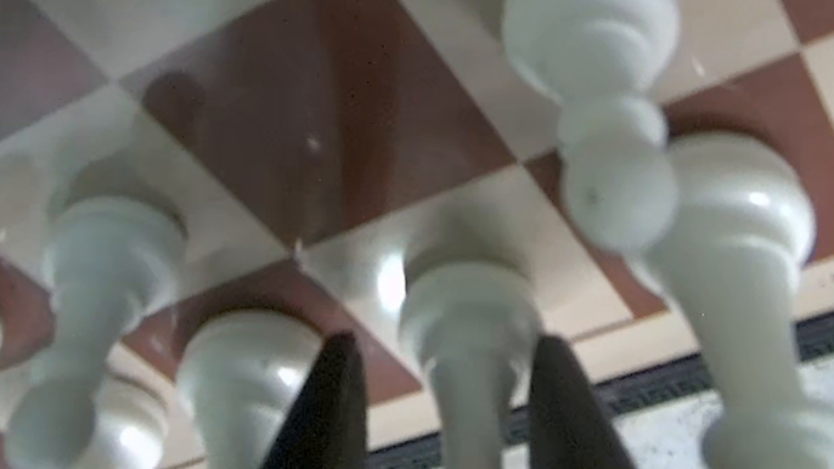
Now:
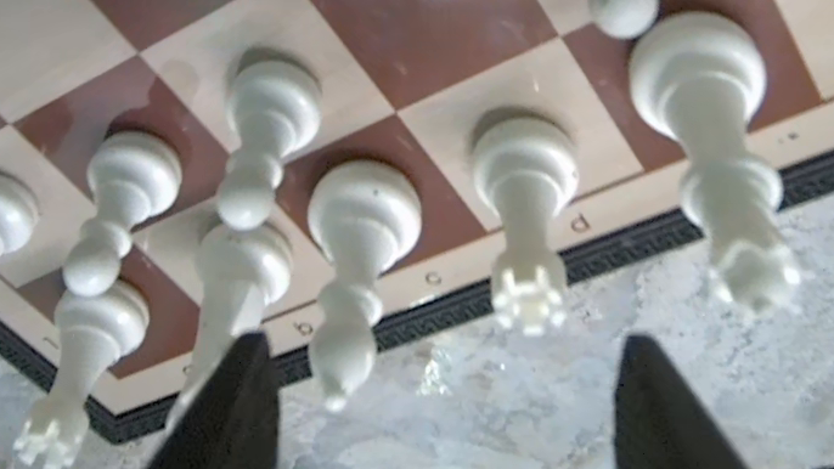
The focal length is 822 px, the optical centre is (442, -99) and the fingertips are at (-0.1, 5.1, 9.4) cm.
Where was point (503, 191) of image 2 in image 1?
[442, 377]
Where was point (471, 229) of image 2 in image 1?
[401, 382]
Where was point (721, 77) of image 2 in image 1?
[755, 244]
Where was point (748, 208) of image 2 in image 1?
out of view
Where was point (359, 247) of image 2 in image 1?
[244, 443]
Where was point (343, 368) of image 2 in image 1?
out of view
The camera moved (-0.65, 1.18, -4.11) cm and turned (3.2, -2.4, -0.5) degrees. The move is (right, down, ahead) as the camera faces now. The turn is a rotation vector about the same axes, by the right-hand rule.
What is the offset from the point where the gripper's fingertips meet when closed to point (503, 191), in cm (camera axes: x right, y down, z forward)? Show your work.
In image 1: (442, 377)
Lens distortion: small
Corrected for the turn = (442, 377) rotated by (-3.2, 2.4, 0.5) degrees = (473, 441)
Parallax in y = 441 - 191 = 250 px
Pixels from centre = 441 - (-99) = 540 px
Depth = (focal length * move down - pixels from centre * move ahead) / parallax = (822 * 1.18 - 540 * (-4.11)) / 250 = (969.96 - (-2219.4)) / 250 = 3189.36 / 250 = 12.8 cm
Right of the camera ~ 1.0 cm
Down from the camera ~ 4.2 cm
From the fingertips = (right, down, depth) - fingertips = (1.0, 4.2, 12.8) - (-0.1, 5.1, 9.4) = (1.1, -0.9, 3.4) cm
Would the fingertips close on that exact spot? no
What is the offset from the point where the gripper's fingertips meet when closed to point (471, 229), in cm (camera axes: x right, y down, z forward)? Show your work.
In image 1: (401, 382)
Lens distortion: small
Corrected for the turn = (401, 382) rotated by (-3.2, 2.4, 0.5) degrees = (430, 445)
Parallax in y = 445 - 229 = 216 px
Pixels from centre = 445 - (-99) = 544 px
Depth = (focal length * move down - pixels from centre * move ahead) / parallax = (822 * 1.18 - 544 * (-4.11)) / 216 = (969.96 - (-2235.84)) / 216 = 3205.8 / 216 = 14.8 cm
Right of the camera ~ 0.5 cm
Down from the camera ~ 5.5 cm
From the fingertips = (right, down, depth) - fingertips = (0.5, 5.5, 14.8) - (-0.1, 5.1, 9.4) = (0.6, 0.4, 5.4) cm
Would the fingertips close on that exact spot? no
